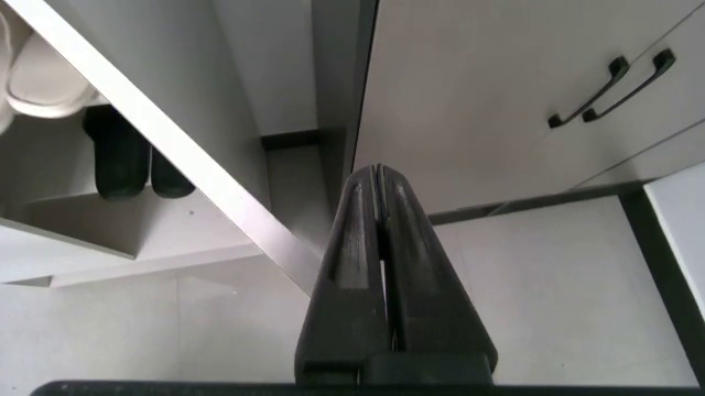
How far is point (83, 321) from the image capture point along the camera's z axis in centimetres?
91.8

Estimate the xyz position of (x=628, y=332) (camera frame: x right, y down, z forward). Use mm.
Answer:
(788, 388, 1011)

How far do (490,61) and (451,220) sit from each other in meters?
0.78

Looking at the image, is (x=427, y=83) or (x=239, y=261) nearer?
(x=427, y=83)

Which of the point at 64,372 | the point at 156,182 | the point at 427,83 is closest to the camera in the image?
the point at 427,83

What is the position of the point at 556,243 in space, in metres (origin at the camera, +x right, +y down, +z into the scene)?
(0.618, 0.142, 1.072)

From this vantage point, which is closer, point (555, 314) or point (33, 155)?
point (33, 155)

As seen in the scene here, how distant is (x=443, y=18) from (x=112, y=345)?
105.8cm

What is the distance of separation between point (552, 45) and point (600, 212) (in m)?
1.00

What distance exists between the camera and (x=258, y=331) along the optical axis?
94.2 cm

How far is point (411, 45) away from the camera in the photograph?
278 millimetres

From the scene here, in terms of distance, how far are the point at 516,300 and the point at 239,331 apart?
2.515 feet

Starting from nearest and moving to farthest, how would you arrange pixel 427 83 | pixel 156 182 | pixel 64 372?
pixel 427 83
pixel 156 182
pixel 64 372

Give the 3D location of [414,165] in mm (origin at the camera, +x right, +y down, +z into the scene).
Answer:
(89, -42, 500)

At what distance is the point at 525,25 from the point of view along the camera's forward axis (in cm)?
28.8

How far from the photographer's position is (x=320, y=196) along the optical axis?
3.504ft

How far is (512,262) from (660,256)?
1.441 feet

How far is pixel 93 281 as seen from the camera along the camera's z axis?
0.94 m

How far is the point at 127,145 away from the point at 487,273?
93.7cm

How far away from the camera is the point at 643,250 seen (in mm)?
1089

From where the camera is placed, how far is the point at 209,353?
918 millimetres

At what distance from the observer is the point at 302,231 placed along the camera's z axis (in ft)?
3.38

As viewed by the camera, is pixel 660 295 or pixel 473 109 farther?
pixel 660 295
